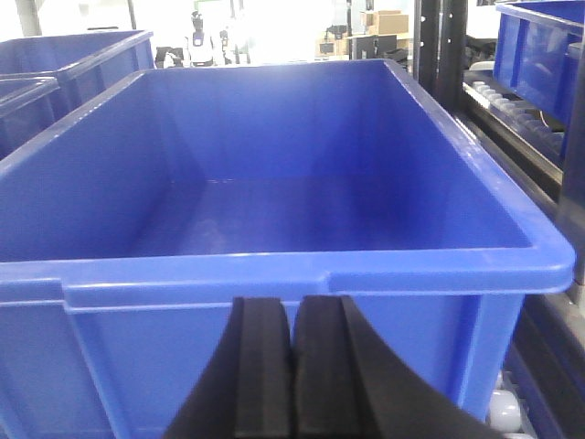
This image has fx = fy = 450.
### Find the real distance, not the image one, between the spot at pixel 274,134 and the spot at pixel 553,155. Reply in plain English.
Roughly 0.420 m in a straight line.

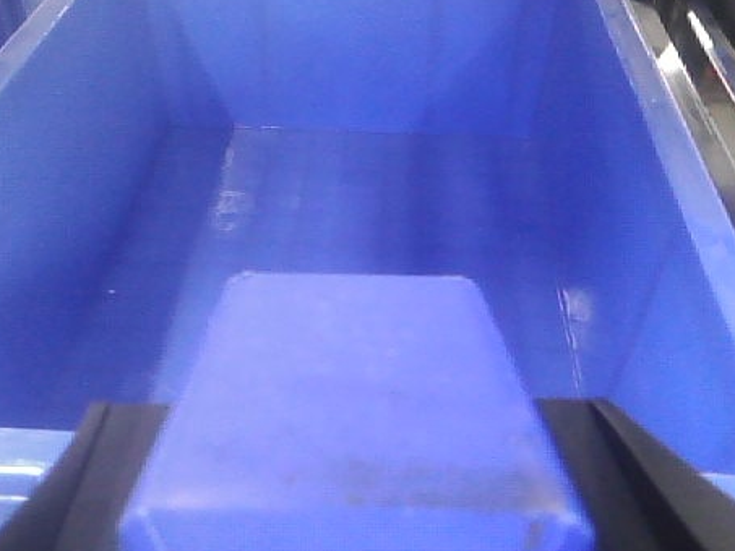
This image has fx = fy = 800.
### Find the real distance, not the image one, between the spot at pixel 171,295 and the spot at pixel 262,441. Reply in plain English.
Roughly 0.459 m in a straight line.

